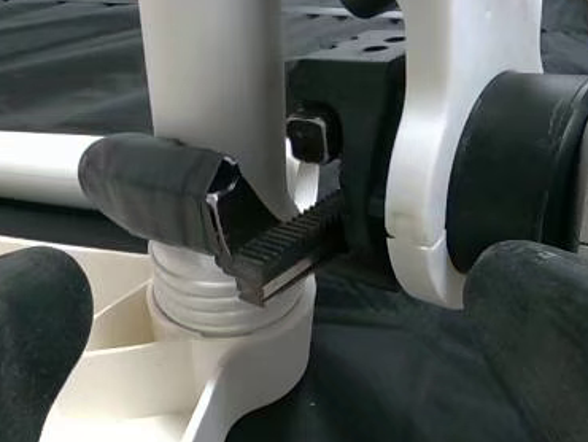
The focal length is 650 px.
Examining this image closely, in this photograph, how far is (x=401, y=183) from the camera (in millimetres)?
138

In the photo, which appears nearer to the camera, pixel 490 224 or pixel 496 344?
pixel 496 344

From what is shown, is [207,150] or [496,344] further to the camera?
[207,150]

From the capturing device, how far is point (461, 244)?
13.8 centimetres

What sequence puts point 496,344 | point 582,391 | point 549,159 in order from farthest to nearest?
point 549,159 > point 496,344 > point 582,391

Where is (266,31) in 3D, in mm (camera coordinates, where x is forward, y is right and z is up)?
(165, -8, 50)

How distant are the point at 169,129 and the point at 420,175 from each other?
7.5 cm

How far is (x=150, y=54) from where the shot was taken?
0.17 m

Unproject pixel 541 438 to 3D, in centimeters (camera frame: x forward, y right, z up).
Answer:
(8.4, 3.1, -2.8)

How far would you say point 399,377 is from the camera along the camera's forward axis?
0.23 m

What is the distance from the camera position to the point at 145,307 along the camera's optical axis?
21.3 cm

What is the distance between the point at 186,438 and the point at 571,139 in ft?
0.39

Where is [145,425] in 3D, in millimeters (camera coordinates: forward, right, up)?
(192, -46, -63)

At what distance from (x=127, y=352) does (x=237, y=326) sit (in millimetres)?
35

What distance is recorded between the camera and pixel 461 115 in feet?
0.45

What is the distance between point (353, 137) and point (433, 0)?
3.6 centimetres

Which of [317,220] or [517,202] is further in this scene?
[317,220]

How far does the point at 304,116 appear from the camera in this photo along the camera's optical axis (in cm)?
16.5

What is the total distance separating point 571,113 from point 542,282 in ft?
0.18

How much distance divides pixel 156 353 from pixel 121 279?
0.04 m

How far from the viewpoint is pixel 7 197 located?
291 mm

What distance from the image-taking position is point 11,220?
28.2cm

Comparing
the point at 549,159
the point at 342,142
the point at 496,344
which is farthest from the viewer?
the point at 342,142
